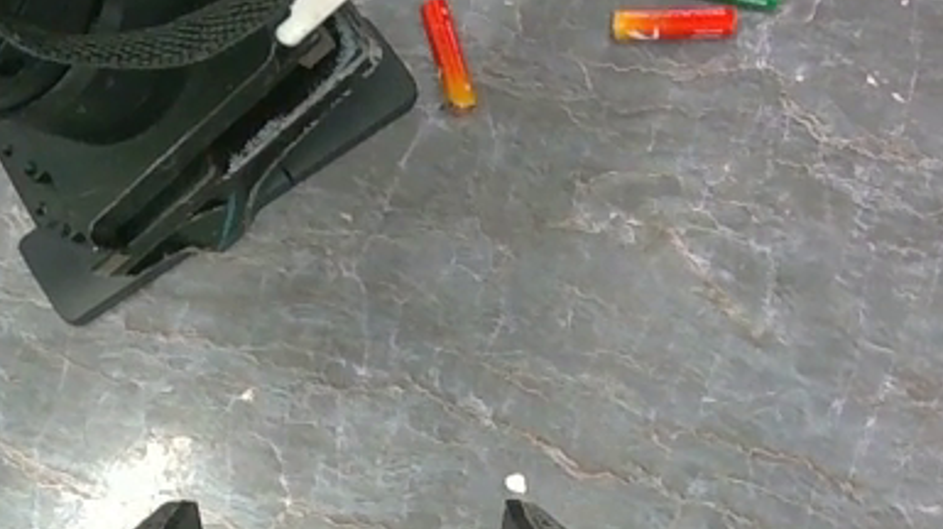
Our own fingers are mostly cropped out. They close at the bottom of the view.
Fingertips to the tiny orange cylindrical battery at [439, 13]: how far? roughly 0.25 m
